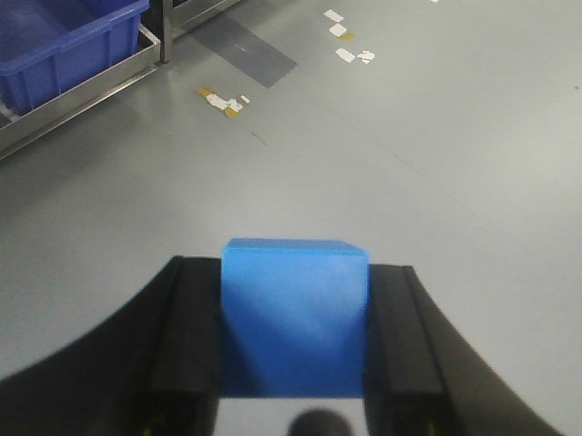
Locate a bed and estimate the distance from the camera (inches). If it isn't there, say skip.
skip
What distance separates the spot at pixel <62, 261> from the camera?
42.8 in.
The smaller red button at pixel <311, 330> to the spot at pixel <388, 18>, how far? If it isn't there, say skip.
skip
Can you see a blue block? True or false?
True.
